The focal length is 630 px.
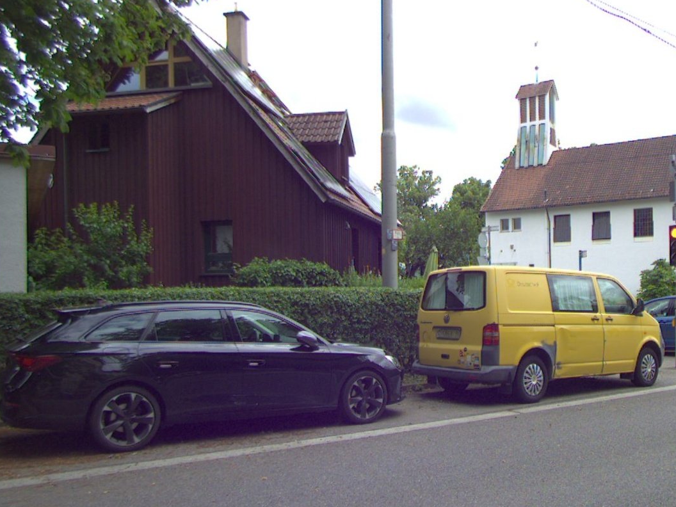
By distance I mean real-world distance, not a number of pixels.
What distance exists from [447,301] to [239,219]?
8.10m

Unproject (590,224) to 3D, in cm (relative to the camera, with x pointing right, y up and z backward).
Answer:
(2069, 230, -4997)

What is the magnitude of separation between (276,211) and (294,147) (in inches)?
64.2

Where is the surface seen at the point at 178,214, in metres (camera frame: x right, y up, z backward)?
(-4.16, 0.97, -17.28)

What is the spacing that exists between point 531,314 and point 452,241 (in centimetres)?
1193

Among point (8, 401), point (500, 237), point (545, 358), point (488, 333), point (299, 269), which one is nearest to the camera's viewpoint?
point (8, 401)

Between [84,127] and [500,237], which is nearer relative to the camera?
[84,127]

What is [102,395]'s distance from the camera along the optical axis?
6.08 m

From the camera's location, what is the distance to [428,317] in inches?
374

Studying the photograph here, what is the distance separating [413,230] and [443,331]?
1260 cm

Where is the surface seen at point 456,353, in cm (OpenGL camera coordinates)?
(172, -139, -891)

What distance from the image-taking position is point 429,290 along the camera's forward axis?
9.83 m

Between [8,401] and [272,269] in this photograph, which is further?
[272,269]

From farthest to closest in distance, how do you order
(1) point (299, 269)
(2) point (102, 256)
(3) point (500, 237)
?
(3) point (500, 237)
(1) point (299, 269)
(2) point (102, 256)

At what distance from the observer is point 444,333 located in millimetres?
9187

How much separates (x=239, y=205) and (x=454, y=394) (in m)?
9.17

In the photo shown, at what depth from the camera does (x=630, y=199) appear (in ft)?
158

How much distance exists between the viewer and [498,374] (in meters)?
8.60

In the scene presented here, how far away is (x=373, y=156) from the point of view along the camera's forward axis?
1315 centimetres

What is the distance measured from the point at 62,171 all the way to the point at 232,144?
13.8ft

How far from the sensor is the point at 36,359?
19.9ft

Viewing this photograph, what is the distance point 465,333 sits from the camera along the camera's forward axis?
8809 millimetres
